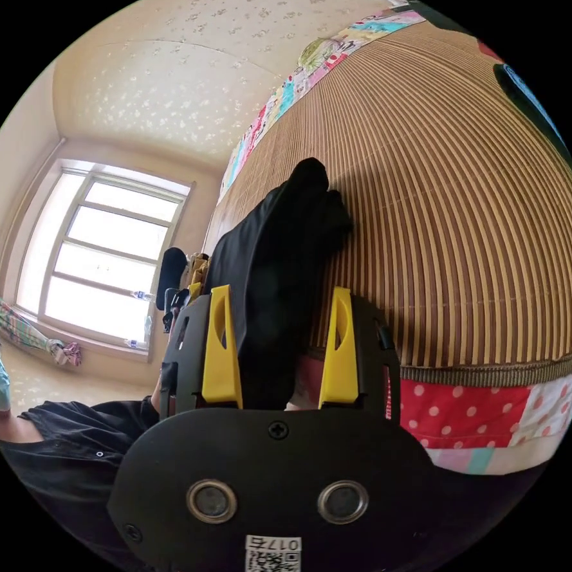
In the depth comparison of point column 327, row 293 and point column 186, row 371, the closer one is point column 186, row 371.
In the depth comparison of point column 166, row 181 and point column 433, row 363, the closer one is point column 433, row 363.
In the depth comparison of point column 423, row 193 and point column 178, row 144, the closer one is point column 423, row 193.
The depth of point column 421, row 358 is 93 millimeters.
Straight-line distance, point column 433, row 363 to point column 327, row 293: 113 millimeters.
